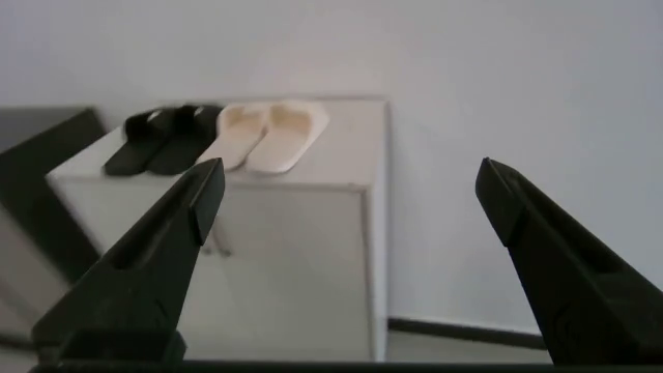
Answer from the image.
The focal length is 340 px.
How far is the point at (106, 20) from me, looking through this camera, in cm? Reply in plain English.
Estimated at 70.8 centimetres.

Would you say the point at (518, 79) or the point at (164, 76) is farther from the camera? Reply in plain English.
Probably the point at (164, 76).

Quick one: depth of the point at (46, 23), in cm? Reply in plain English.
I'd say 73.6 centimetres.

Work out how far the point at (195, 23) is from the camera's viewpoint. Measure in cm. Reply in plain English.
Roughly 68.4 centimetres.

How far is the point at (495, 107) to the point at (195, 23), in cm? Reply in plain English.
Best guess: 63.9 centimetres.

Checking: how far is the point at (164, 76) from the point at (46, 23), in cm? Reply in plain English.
I get 26.7 centimetres.

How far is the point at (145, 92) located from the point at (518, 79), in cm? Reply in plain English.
Just about 81.9 centimetres.

